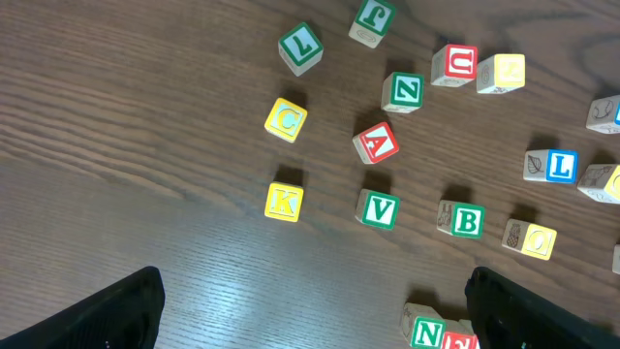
Which side of the red-lettered cube at (455,59), right or left as the camera sees it, would you poke so that it slides farther from the small wooden cube at (300,47)?
A. left
B. right
A
From the wrist camera's view, which side of the red-lettered cube at (455,59) faces away from the gripper: right or left?
A. right
B. left
A
If the robot collected items in top-down order as shown in the photo, which of the red-lettered cube at (455,59) or the yellow block at (287,115) would be collected later?
A. the yellow block
B. the red-lettered cube
A
